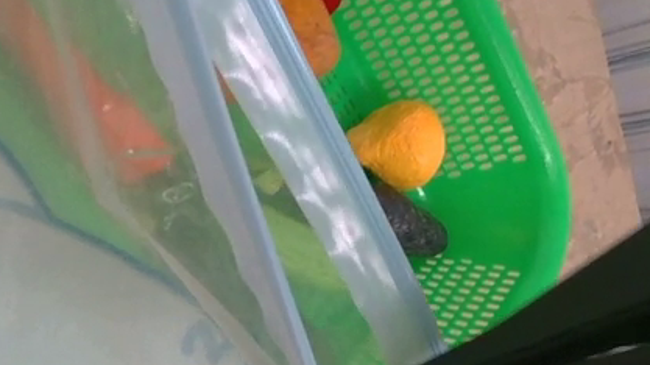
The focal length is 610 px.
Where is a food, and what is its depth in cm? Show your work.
Pixel: (398, 144)
Endpoints: (383, 108), (422, 185)
Span in pixels = sqrt((422 - 383)^2 + (185 - 108)^2) = 86 px
Real span ≈ 5.4 cm
Distance = focal length * real span / span in pixels = 610 * 5.4 / 86 = 38.3 cm
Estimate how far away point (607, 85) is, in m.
0.621
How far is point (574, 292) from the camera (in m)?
0.106
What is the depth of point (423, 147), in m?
0.371
